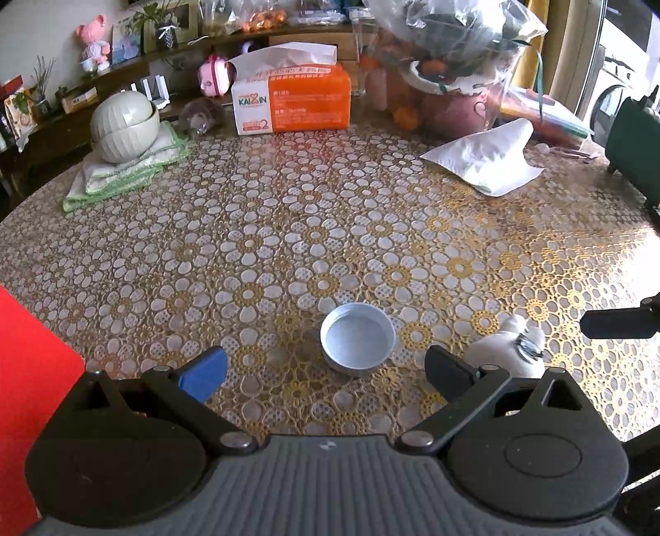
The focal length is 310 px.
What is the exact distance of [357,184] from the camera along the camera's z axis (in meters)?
0.266

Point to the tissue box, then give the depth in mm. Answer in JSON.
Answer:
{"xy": [291, 101], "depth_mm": 296}

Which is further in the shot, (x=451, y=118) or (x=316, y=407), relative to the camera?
(x=451, y=118)

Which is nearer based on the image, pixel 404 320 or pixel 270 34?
pixel 404 320

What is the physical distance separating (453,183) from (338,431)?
241 millimetres

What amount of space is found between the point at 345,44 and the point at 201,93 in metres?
0.776

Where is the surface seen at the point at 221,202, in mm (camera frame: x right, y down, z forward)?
(-92, -62, 253)

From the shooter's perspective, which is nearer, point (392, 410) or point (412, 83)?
point (392, 410)

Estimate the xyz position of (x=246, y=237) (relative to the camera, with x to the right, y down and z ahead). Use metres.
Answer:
(-0.060, -0.028, 0.226)

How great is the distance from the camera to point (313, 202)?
250mm

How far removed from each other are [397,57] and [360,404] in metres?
0.349

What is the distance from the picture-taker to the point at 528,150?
0.334 metres

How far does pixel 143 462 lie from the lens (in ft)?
0.149

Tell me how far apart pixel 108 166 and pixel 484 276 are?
1.332 feet

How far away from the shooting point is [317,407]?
15.0 centimetres

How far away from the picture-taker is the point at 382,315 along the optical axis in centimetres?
17.0

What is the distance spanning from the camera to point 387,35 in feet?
0.879

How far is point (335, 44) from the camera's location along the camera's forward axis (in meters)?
1.124

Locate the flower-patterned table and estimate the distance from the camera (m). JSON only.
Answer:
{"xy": [289, 214], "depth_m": 0.242}

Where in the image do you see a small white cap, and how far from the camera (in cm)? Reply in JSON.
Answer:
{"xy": [358, 339], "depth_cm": 16.6}
